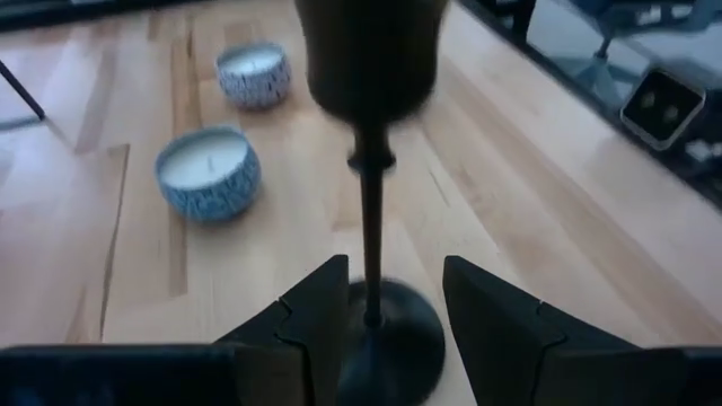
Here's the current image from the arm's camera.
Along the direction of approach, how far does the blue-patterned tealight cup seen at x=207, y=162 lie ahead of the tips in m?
0.15
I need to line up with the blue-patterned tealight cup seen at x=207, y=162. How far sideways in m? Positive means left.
0.12
